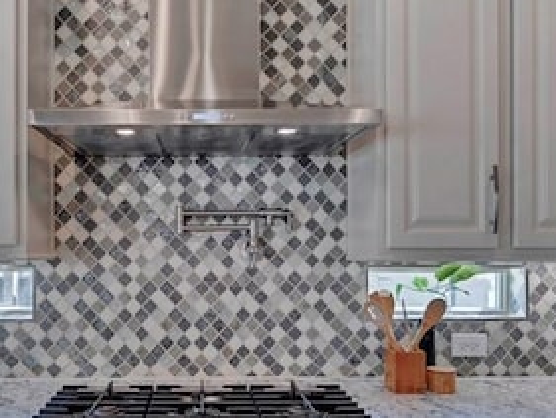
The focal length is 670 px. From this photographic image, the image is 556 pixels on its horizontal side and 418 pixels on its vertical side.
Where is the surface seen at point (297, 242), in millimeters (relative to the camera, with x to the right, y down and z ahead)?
(62, 118, 2317)

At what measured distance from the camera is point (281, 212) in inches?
90.6

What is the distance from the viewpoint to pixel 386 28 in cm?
200

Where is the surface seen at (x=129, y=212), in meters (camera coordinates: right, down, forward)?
(-0.51, 0.01, 2.24)

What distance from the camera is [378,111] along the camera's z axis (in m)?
1.81

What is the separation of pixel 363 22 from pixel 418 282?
0.88 m

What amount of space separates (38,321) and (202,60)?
103cm

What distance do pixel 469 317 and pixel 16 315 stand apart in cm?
156

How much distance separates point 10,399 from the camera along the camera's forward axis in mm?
1935

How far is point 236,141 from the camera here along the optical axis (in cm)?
206

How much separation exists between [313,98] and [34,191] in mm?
986

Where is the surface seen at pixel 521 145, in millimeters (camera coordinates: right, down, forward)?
(688, -177, 2016)

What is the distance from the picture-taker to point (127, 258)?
2.24 m

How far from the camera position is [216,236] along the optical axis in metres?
2.29

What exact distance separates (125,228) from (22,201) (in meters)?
0.45

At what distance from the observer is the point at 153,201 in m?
2.26

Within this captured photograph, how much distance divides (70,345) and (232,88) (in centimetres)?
102

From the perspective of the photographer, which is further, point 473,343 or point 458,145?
point 473,343

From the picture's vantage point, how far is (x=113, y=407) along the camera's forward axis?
1789 millimetres
